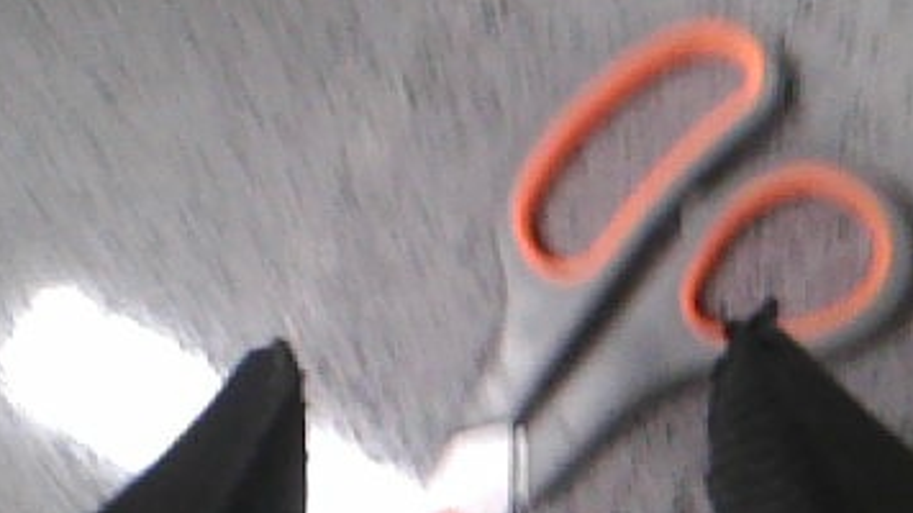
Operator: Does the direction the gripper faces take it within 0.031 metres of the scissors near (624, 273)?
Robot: No.
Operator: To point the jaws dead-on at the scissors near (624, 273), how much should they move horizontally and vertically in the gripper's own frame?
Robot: 23 millimetres right / 56 millimetres down.
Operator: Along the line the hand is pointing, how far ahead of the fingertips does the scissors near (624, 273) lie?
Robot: 130 millimetres forward.
